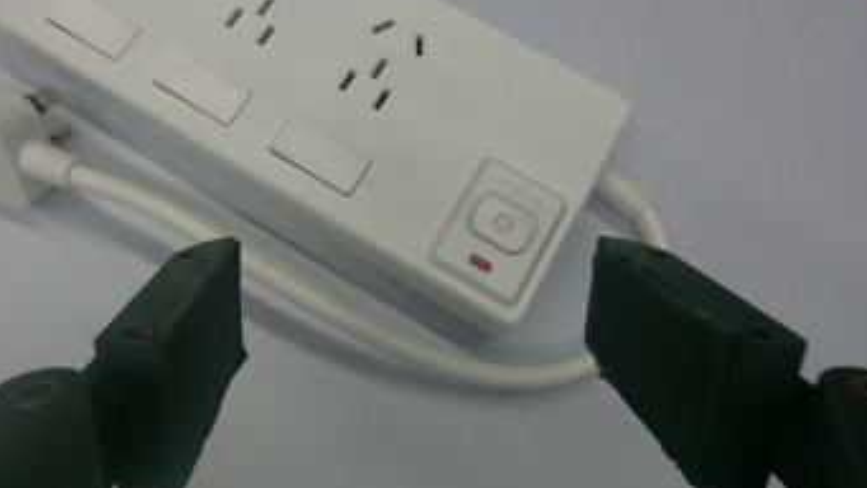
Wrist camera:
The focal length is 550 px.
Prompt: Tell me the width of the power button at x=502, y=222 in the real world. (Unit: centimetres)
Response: I'd put it at 1.8 centimetres.

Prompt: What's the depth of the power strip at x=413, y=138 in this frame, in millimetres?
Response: Roughly 170 millimetres from the viewpoint.

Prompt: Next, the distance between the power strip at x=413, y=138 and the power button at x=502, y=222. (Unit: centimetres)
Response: Estimated: 3.7 centimetres.

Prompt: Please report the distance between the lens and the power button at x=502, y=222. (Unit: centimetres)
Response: It's about 16.2 centimetres away.

